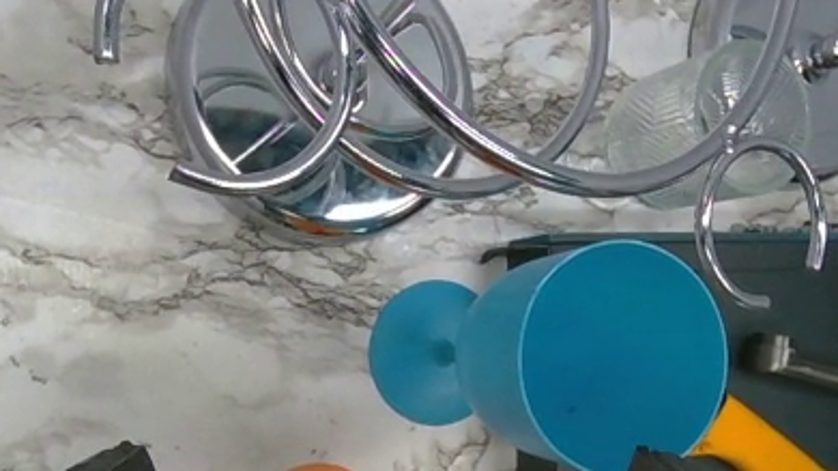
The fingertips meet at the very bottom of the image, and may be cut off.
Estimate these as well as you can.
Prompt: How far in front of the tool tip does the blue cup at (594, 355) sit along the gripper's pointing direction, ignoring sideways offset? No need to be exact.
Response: 15 centimeters

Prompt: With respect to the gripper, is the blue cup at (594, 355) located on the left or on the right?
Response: right

